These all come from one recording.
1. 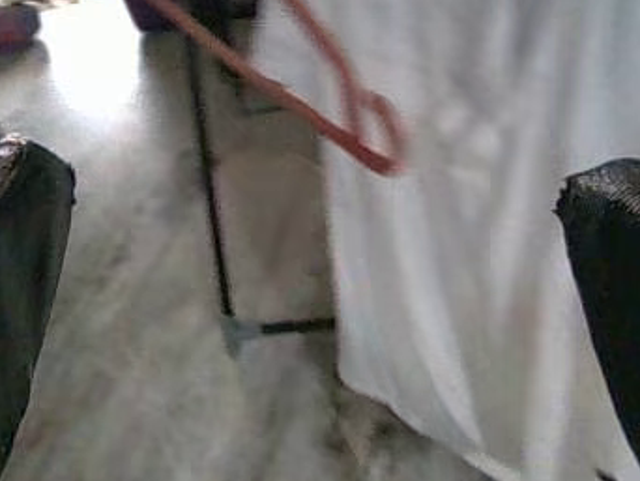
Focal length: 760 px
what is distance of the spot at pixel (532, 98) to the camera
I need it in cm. 51.9 centimetres
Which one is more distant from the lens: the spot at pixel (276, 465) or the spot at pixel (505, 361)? The spot at pixel (276, 465)
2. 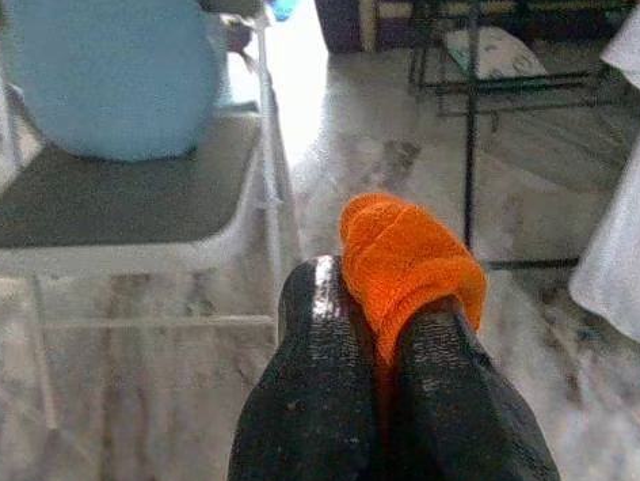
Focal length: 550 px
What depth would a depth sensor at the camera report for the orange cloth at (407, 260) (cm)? 7.5 centimetres
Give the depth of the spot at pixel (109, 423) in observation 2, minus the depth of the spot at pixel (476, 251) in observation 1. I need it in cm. 32.7 centimetres
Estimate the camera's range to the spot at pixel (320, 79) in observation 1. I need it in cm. 67.2 centimetres
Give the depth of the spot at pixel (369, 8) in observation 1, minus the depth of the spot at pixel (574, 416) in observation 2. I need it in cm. -32.6 centimetres
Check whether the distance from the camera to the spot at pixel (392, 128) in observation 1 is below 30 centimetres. Nope
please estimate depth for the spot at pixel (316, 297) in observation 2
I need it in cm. 7.6 centimetres
